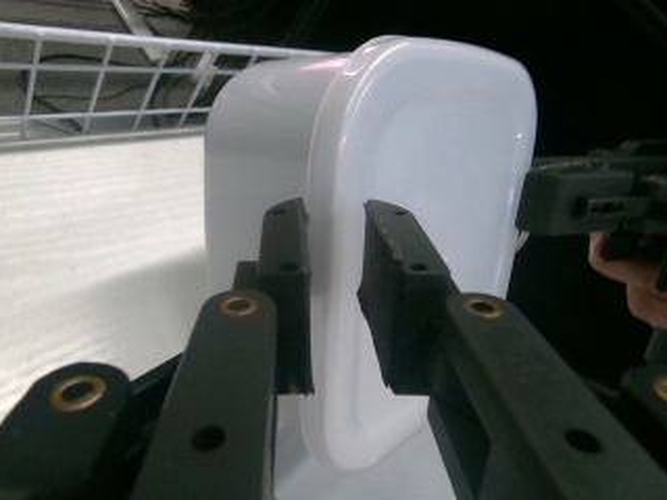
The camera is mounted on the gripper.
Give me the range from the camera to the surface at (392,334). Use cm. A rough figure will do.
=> The camera is 8 cm from the surface at (392,334).
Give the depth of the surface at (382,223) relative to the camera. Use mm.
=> The depth is 96 mm.
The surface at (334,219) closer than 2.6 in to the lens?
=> no
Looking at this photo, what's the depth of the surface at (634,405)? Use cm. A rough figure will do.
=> Somewhere near 6 cm.
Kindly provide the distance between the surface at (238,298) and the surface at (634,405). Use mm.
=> My estimate is 56 mm.
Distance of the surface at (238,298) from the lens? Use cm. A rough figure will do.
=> I'd say 7 cm.
